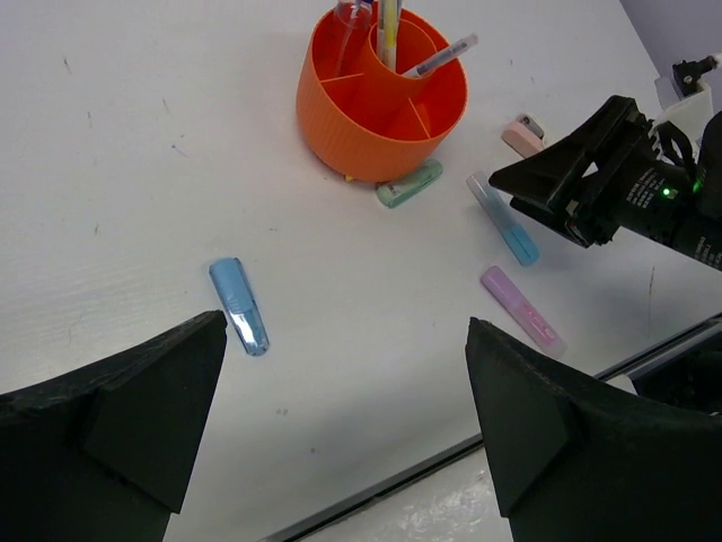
Query: How far into the scene is point (102,112), counting from the camera? Round it.
Result: 0.38 m
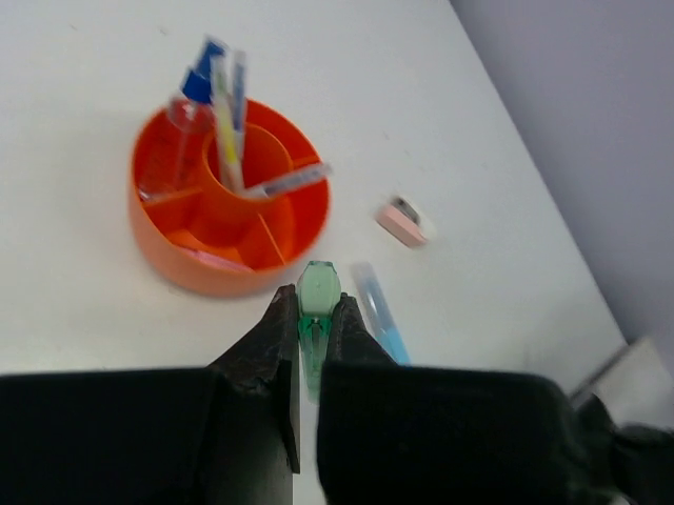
Query: How far into the scene is point (417,37), counting from the camera? Round it.
Result: 0.65 m
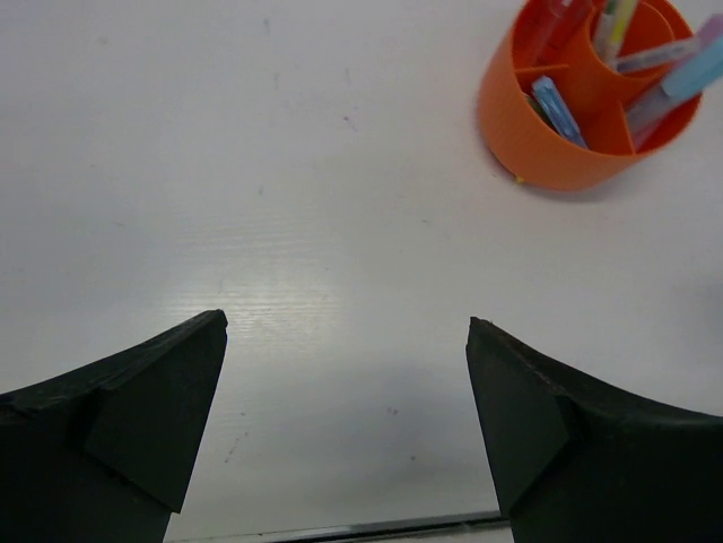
Query: How far into the scene is point (560,205), counting from the camera? Round it.
Result: 0.40 m
